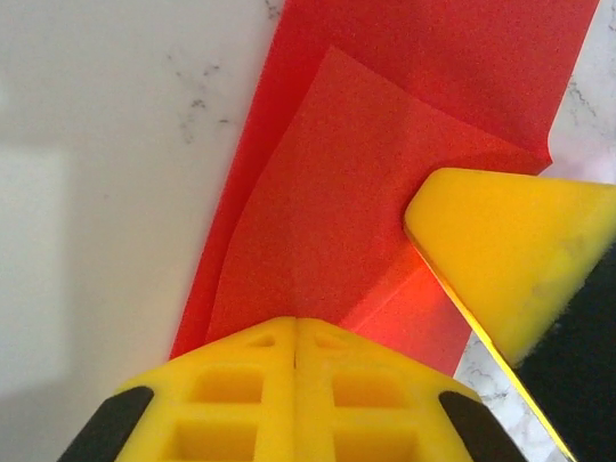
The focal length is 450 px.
(1) Along the gripper's pointing direction, would the red paper at (472, 23) lie beyond a 60 millimeters advance?
Solution: Nope.
(2) How far do the fingertips need to slide left or right to match up with the red paper at (472, 23)? Measure in mm.
Solution: Right: 38 millimeters.
(3) In the wrist-mounted camera's picture, how far above or below the tool's aim does the red paper at (472, 23) appear? Measure in mm.
Solution: Up: 59 millimeters.
